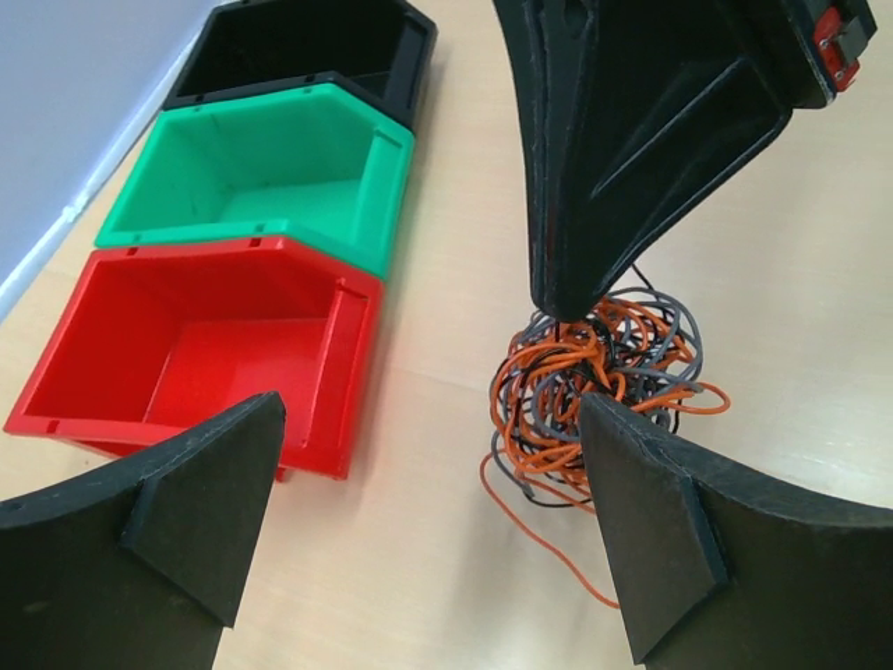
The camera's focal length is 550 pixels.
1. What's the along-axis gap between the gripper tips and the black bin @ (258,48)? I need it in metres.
0.402 metres in the pointing direction.
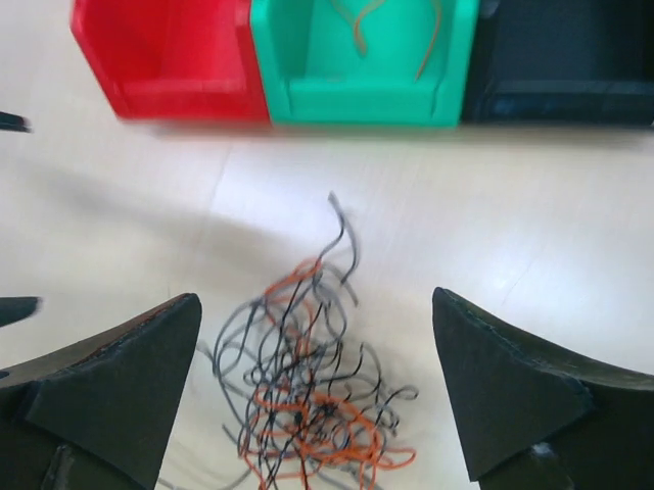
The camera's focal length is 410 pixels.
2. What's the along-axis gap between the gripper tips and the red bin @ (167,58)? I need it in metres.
0.232 metres in the pointing direction.
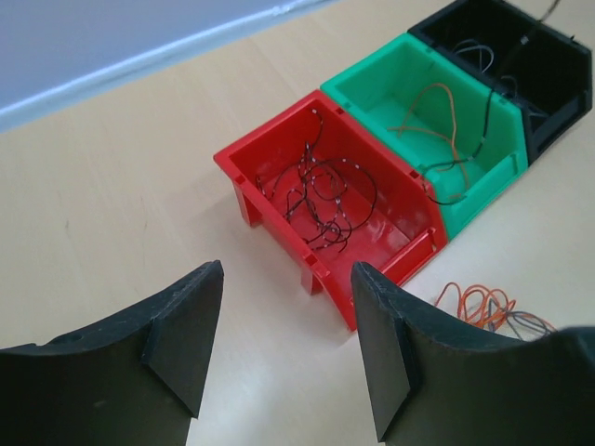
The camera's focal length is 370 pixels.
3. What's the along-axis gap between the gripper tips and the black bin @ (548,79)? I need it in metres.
0.293 metres in the pointing direction.
